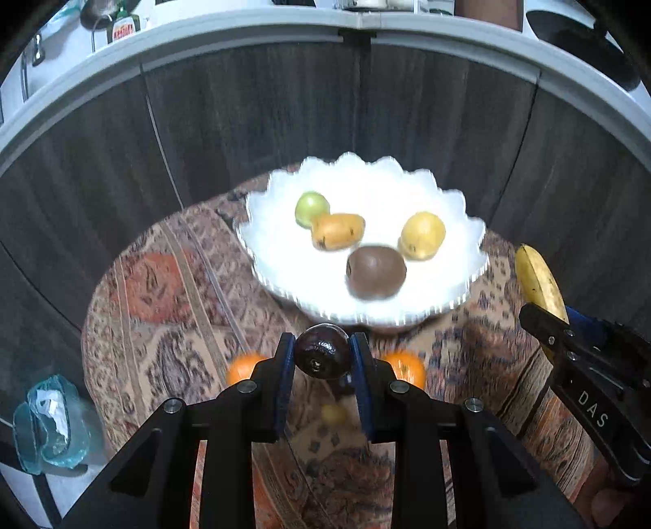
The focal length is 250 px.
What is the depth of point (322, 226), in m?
0.288
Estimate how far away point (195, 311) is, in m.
0.258
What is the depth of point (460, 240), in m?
0.272
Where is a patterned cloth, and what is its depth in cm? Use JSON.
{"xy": [162, 325], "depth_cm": 24.2}
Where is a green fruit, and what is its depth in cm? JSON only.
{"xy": [311, 208], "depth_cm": 30.7}
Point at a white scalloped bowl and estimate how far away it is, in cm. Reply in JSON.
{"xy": [467, 260], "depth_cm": 24.6}
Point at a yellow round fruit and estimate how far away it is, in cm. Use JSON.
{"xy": [423, 235], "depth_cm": 26.6}
